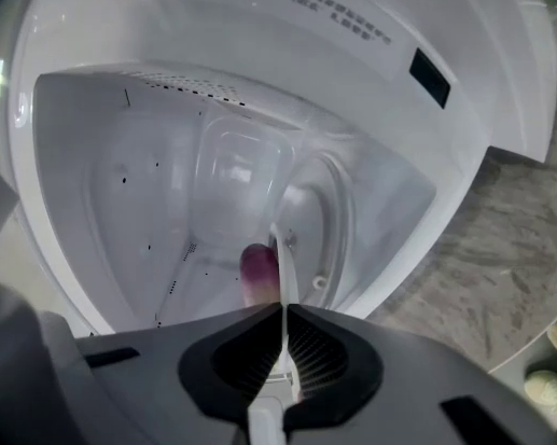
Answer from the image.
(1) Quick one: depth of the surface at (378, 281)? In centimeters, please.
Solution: 8.7
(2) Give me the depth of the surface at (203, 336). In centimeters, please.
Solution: 6.2
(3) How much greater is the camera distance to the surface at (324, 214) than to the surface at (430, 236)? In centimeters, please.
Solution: 8.0
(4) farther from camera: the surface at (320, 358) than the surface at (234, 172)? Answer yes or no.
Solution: no
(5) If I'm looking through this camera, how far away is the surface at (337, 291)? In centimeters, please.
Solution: 11.3
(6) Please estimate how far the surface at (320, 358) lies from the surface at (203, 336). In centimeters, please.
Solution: 5.9
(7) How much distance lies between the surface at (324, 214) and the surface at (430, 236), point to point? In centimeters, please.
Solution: 9.0
